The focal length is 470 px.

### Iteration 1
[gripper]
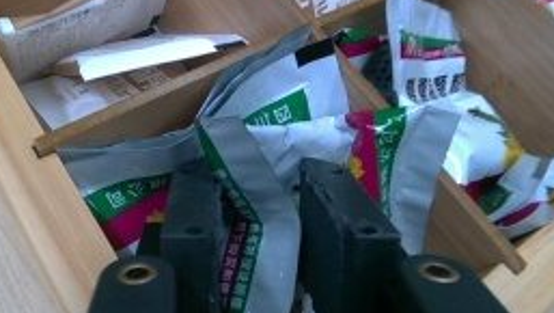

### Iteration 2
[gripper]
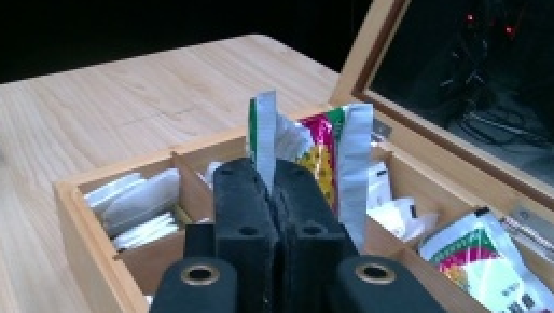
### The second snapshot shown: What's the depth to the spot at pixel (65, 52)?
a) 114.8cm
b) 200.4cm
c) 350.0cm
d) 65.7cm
a

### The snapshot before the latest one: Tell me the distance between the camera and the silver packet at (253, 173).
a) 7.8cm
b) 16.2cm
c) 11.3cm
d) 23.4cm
a

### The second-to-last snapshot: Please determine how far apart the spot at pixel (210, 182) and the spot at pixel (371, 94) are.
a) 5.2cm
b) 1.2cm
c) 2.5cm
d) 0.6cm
a

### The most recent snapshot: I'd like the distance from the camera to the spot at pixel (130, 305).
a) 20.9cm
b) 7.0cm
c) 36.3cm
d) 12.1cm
a

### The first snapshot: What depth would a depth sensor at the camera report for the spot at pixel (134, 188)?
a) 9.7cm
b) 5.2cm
a

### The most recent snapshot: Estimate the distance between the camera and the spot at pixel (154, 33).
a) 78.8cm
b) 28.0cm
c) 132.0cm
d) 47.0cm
c

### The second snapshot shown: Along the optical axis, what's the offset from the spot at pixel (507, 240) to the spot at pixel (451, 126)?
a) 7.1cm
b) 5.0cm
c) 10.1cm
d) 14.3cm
b

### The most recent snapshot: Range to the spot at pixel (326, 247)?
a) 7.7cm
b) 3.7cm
a

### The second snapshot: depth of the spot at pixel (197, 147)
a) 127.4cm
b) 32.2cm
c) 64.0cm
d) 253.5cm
b

